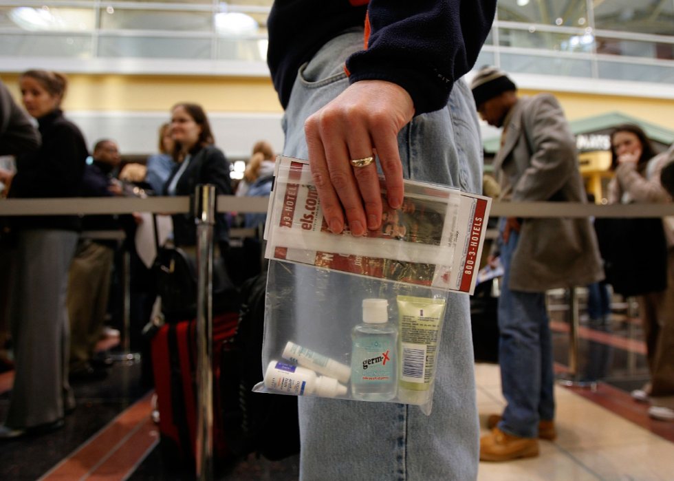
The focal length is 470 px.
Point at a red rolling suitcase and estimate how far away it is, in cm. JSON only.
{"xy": [184, 387], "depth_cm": 179.0}
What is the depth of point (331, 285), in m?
0.84
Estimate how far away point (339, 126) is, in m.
0.71
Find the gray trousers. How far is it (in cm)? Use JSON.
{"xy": [40, 328], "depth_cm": 216.2}
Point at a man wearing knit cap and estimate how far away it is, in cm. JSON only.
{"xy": [531, 257], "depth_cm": 202.4}
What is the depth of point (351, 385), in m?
0.81
